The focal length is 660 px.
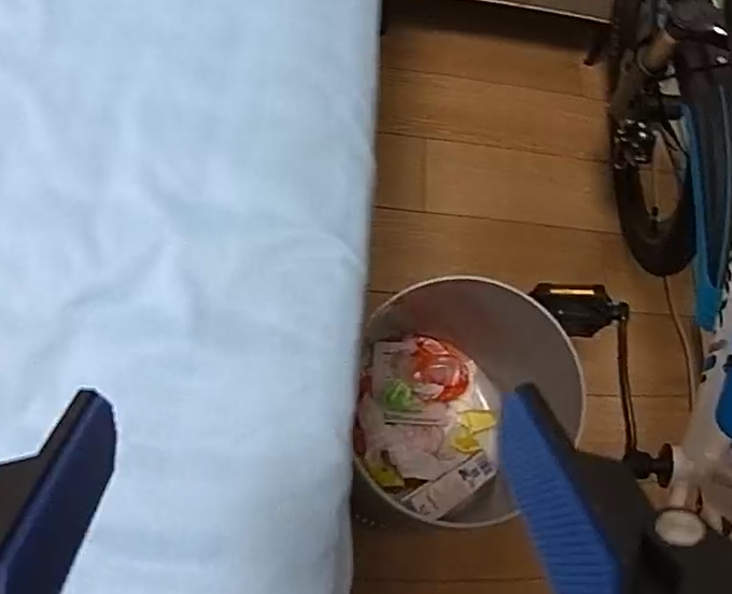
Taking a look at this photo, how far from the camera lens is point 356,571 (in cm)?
77.5

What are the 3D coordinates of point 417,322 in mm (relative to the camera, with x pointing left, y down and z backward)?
(-58, 29, -751)

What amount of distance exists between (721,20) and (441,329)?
46.7cm

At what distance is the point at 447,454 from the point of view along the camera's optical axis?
792 mm

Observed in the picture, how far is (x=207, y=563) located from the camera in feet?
0.99

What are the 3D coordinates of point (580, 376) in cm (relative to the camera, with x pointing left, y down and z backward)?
(-19.6, 7.4, -58.0)

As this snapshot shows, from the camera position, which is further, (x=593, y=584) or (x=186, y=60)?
(x=186, y=60)

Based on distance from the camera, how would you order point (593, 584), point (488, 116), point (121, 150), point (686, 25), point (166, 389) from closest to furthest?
1. point (593, 584)
2. point (166, 389)
3. point (121, 150)
4. point (686, 25)
5. point (488, 116)

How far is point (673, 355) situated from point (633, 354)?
7.3 cm

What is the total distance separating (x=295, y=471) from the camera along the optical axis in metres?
0.33

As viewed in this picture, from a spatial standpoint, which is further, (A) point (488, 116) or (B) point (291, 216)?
(A) point (488, 116)

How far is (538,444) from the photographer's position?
0.11 m

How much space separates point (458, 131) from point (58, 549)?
968 mm

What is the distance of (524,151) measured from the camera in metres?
1.00

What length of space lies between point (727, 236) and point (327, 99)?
1.331 feet

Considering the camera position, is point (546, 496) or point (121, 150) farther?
point (121, 150)

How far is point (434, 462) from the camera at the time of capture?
30.91 inches

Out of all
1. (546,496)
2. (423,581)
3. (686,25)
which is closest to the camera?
(546,496)

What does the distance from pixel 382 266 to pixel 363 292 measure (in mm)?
524

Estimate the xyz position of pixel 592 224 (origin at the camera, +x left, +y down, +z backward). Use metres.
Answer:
(-0.352, -0.106, -0.976)

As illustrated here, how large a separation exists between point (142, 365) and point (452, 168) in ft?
2.37

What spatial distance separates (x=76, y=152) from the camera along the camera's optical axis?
0.36 meters

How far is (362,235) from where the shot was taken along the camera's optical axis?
0.39 meters
